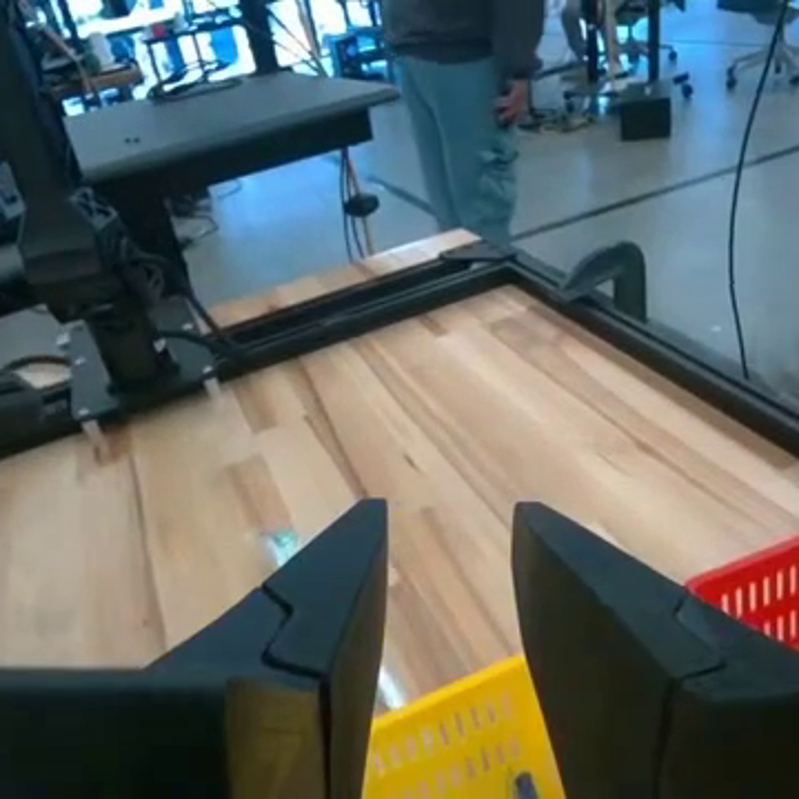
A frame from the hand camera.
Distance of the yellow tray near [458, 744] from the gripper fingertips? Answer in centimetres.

21.7 centimetres

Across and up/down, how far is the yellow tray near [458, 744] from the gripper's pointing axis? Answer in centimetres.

1.4 centimetres right, then 17.5 centimetres down

